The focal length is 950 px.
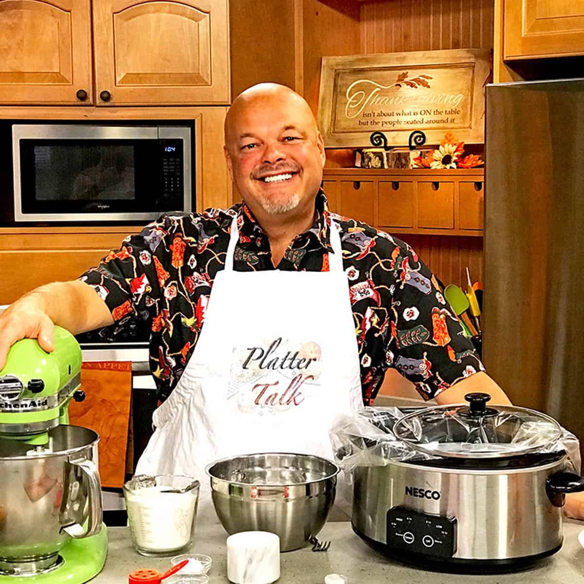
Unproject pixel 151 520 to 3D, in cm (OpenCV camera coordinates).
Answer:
(-20, 32, 132)

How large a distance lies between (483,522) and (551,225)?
5.02 ft

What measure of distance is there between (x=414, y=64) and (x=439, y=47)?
0.40ft

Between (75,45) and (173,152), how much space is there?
0.45 meters

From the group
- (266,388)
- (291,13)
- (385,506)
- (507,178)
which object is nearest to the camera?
(385,506)

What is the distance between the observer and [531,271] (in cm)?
265

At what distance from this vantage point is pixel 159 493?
137 centimetres

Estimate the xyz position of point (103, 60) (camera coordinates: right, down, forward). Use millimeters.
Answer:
(-592, -728, 2973)

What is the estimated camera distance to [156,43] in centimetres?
298

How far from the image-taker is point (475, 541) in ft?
4.05

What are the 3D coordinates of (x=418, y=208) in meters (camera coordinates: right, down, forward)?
(0.43, -0.29, 3.24)

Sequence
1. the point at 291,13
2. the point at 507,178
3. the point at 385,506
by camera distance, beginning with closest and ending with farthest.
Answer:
the point at 385,506
the point at 507,178
the point at 291,13

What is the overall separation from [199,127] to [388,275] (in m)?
1.29

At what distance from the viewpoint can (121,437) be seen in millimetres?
2830

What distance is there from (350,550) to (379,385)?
2.35ft

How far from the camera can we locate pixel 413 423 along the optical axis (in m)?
1.39

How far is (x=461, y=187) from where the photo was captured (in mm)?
3137

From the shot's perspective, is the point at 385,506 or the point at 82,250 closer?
the point at 385,506

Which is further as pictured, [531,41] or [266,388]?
[531,41]

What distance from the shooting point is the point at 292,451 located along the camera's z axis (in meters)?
1.75

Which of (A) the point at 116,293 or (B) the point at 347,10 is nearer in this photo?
(A) the point at 116,293

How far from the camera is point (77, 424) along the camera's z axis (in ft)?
9.18

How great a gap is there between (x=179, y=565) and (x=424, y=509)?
33cm
